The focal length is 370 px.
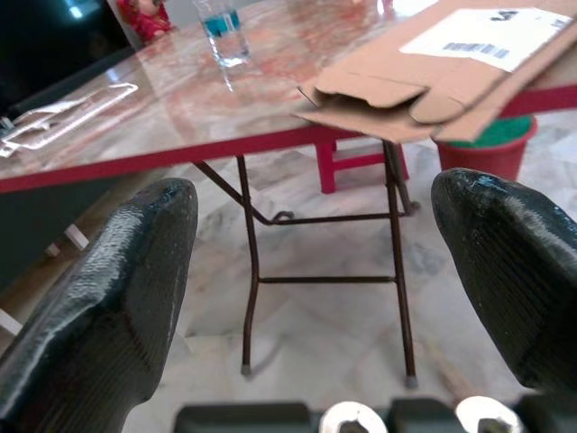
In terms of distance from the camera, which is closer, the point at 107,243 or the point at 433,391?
the point at 107,243

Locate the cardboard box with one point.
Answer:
(434, 63)

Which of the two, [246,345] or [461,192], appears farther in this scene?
[246,345]

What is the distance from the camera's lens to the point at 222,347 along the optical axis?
0.961 meters

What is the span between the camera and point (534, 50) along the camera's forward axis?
0.807 ft

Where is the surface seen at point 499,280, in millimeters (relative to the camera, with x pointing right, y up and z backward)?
(41, -13, -70)

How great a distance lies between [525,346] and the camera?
0.065m

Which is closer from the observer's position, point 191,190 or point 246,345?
point 191,190

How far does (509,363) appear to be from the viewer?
7.0 cm

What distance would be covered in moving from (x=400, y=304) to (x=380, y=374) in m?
0.163

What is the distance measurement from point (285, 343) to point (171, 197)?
90.0 centimetres

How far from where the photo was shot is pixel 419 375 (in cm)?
80.0

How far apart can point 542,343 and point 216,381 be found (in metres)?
0.943

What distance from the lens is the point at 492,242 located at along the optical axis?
0.234 feet

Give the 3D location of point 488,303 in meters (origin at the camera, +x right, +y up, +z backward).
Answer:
(0.041, -0.019, -0.075)

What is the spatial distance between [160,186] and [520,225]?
0.075 metres

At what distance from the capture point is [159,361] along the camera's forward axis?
0.070 metres

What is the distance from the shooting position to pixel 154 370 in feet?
0.224
